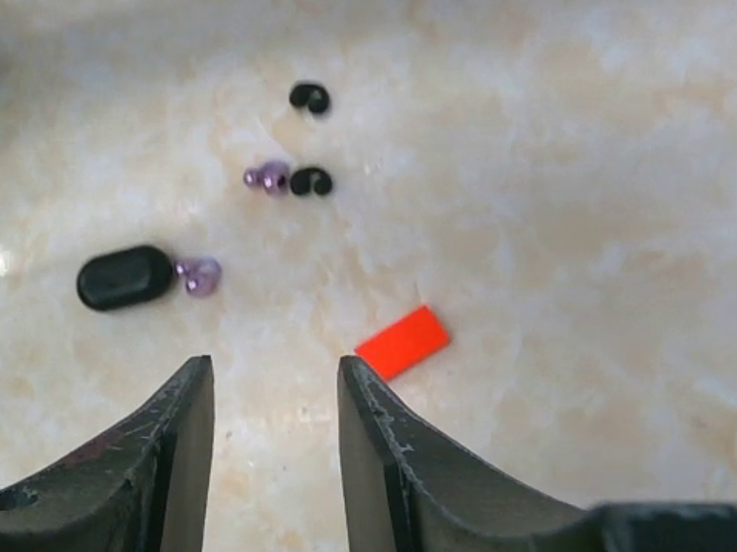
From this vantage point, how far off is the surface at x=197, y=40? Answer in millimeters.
approximately 476 mm
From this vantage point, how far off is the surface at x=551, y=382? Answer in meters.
approximately 0.384 m
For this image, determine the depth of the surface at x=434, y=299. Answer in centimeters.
approximately 40.5 cm
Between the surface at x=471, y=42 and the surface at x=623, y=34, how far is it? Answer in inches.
approximately 3.6 in
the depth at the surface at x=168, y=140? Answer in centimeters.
approximately 46.0 cm
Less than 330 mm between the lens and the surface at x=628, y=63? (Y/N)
N
